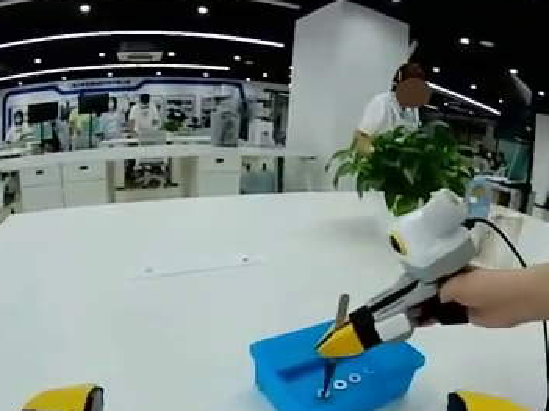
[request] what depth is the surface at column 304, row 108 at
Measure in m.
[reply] 3.373 metres
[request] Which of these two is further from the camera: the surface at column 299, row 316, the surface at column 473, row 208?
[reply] The surface at column 473, row 208
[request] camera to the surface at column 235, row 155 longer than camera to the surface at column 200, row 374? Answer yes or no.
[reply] Yes
